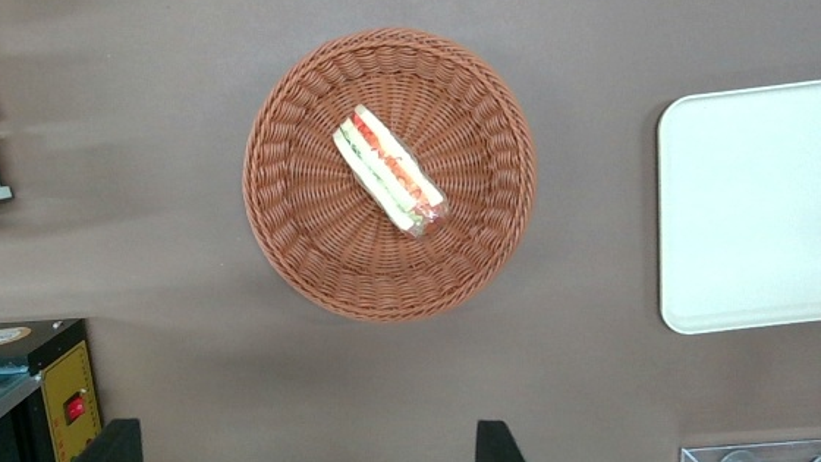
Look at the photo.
Question: For alignment with the sandwich at pixel (x=389, y=170), how much vertical motion in the tool frame does the gripper need?
Answer: 6.1 centimetres up

Question: Which way is the sandwich at pixel (x=389, y=170), left or right of the gripper jaws?
Answer: Right

Question: How far forward until the jaws are level with the sandwich at pixel (x=389, y=170)?
Answer: Roughly 38.1 centimetres

